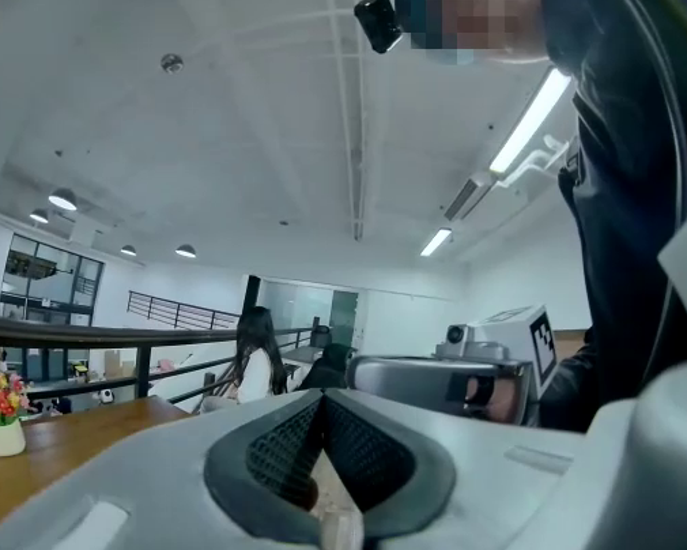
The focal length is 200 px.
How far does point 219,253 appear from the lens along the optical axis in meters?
5.453

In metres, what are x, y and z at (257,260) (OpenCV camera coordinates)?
(-2.361, -0.418, 5.399)

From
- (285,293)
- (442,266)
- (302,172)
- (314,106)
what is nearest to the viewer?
(314,106)

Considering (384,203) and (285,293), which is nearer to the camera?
(384,203)

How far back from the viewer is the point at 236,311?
17.622 feet

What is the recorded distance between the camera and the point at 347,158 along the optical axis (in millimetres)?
2759

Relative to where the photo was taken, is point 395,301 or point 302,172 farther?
point 395,301

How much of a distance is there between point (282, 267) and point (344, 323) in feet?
8.195

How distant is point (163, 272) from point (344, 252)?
606.1 centimetres

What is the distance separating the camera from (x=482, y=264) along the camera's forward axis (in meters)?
4.431

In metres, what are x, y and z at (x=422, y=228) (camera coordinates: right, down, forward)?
(1.748, -1.050, 4.425)

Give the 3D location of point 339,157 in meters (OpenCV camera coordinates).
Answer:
(-0.042, -1.822, 2.977)

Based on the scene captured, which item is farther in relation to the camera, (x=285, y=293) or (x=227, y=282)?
(x=285, y=293)

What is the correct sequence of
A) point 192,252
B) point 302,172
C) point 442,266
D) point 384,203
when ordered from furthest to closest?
point 442,266 > point 192,252 > point 384,203 > point 302,172

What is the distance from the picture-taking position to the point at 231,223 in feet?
17.265

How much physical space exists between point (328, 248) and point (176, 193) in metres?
4.057

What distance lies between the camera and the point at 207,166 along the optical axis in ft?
10.330

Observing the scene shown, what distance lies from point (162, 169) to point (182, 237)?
3113 millimetres

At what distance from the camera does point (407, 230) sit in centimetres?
465.8

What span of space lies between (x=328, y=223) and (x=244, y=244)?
8.290 ft

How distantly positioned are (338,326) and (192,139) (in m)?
5.689

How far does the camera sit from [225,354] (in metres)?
3.422

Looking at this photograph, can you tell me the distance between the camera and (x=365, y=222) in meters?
4.500
